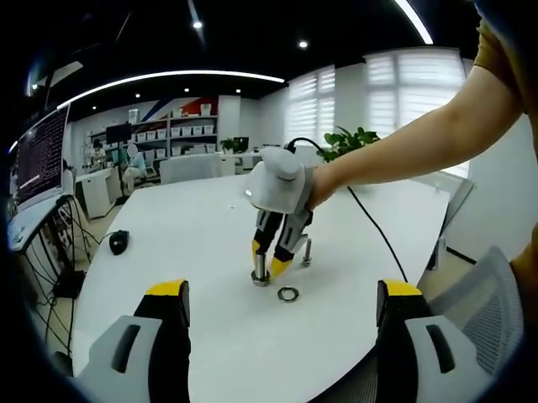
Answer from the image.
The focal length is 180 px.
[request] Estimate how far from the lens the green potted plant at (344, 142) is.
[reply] Measured from the camera, the green potted plant at (344, 142) is 35.5 inches away.
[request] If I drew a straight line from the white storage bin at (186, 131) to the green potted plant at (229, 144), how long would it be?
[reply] The estimated distance from the green potted plant at (229, 144) to the white storage bin at (186, 131) is 84.0 inches.
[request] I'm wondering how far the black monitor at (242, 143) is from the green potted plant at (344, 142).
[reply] Measured in 3D, the distance from the green potted plant at (344, 142) to the black monitor at (242, 143) is 125.0 inches.
